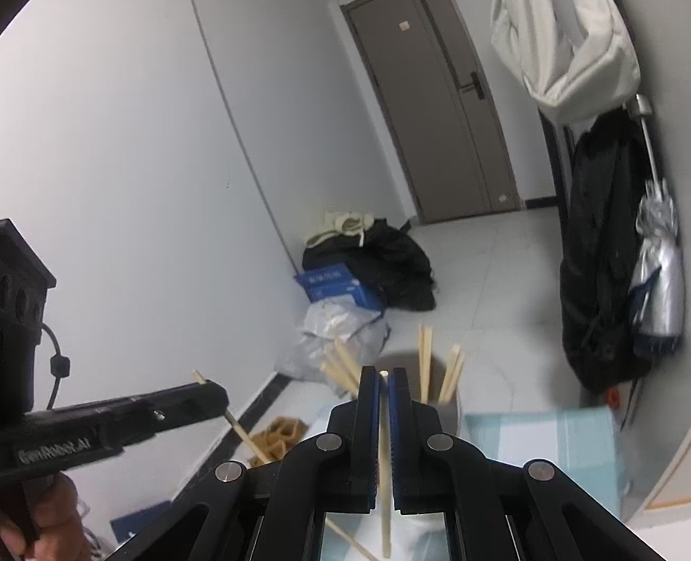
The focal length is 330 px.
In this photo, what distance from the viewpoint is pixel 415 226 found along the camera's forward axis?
2666 millimetres

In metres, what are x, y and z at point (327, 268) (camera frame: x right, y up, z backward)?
(-0.078, 0.052, -1.399)

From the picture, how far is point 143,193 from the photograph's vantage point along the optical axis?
933 millimetres

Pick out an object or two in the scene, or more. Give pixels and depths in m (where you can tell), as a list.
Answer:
- chopstick (239, 428)
- cloth (545, 444): 0.294 m
- cup (450, 410): 0.249 m

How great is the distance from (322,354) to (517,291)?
0.887 metres

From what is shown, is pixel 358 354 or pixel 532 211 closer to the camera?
pixel 358 354

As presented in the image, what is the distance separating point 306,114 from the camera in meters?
1.687

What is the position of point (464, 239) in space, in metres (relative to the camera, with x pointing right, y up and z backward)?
(0.784, 0.278, -2.048)

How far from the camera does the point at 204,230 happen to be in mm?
1137

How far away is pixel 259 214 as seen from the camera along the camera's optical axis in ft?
4.477

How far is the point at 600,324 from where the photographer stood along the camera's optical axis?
1.195ft

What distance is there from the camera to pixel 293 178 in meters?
1.567

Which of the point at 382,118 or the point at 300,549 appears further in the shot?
the point at 382,118

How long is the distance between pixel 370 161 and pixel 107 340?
1.998m

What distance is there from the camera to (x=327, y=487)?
0.068m

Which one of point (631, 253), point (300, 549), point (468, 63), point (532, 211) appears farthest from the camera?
point (532, 211)

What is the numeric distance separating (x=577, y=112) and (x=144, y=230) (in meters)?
1.155

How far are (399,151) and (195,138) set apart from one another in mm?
1730
